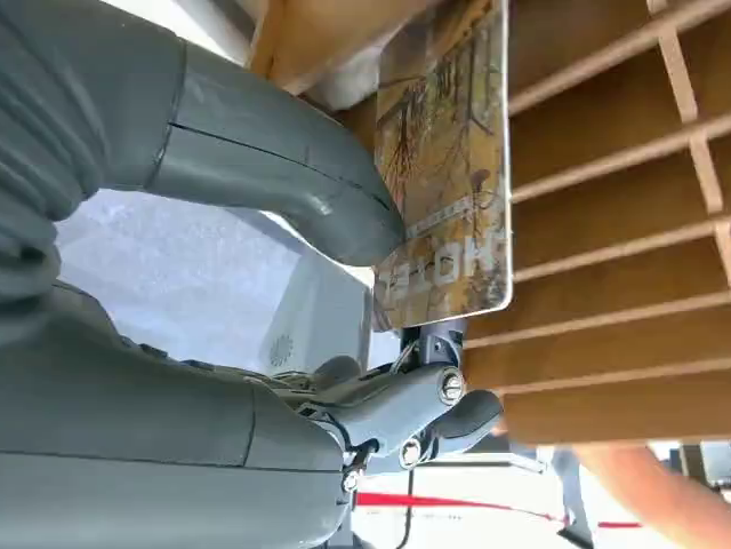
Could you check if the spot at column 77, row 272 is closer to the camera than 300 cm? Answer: Yes
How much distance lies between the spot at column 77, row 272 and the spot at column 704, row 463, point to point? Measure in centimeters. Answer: 285.2 cm
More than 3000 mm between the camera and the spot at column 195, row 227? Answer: No
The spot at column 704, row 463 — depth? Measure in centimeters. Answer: 185.4 cm
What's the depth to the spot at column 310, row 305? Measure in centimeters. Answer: 139.1 cm
